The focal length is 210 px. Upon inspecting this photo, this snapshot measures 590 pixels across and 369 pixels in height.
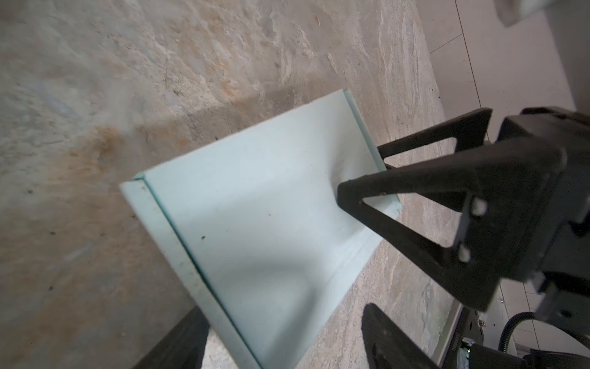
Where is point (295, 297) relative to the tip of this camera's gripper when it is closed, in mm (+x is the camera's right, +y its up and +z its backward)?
(6, 3, -10)

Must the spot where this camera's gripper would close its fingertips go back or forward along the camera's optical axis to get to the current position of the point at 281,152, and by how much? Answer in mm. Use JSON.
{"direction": "forward", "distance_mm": 19}

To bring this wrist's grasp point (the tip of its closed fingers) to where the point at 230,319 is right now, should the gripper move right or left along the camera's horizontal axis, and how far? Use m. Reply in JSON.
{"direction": "left", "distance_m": 0.022}

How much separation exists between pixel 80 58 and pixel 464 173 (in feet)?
0.59

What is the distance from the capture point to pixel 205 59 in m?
0.14

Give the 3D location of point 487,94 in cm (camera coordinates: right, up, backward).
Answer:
(41.4, 19.4, -42.1)

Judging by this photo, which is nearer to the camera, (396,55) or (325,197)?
(325,197)

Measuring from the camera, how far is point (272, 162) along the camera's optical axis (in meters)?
0.11

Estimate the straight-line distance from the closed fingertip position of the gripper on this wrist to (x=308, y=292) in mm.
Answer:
20

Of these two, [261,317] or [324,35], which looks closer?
[261,317]

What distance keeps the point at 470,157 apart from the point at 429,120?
37.1 centimetres

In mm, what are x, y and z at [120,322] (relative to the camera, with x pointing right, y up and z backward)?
(-78, -56, -98)

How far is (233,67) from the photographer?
15.1 cm

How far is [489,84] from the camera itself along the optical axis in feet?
1.36

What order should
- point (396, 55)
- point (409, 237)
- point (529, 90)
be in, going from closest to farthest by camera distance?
1. point (409, 237)
2. point (396, 55)
3. point (529, 90)

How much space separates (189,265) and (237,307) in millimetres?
27

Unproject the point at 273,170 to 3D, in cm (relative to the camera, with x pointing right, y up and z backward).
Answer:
(-0.6, 1.2, -10.9)

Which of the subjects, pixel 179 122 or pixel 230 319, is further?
pixel 179 122

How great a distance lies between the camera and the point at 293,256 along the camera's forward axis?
0.11 meters

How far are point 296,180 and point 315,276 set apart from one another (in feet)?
0.17

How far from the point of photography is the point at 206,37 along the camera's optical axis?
0.14 metres

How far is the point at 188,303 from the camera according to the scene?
11.5cm

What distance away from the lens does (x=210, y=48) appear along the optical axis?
142 mm

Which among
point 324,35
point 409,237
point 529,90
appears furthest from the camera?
point 529,90

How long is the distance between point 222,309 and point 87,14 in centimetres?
15.2

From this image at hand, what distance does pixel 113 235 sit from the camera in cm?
10.1

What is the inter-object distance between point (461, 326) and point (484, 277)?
0.33 m
